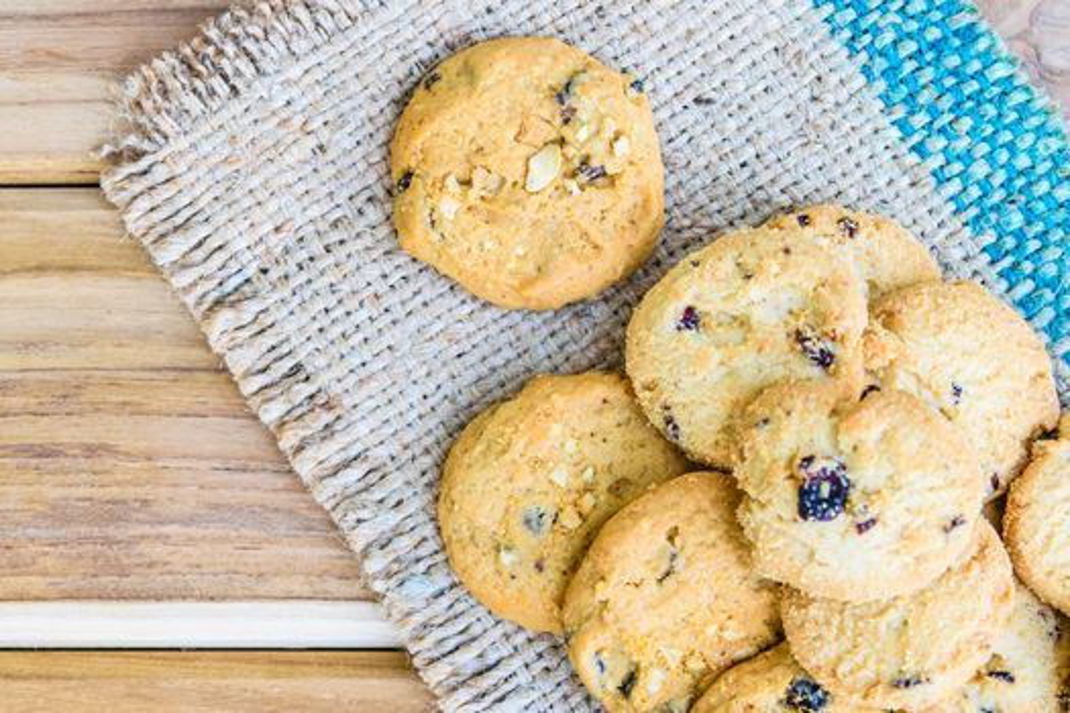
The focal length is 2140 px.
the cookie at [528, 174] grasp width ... 0.060 meters
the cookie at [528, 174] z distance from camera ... 0.453 meters
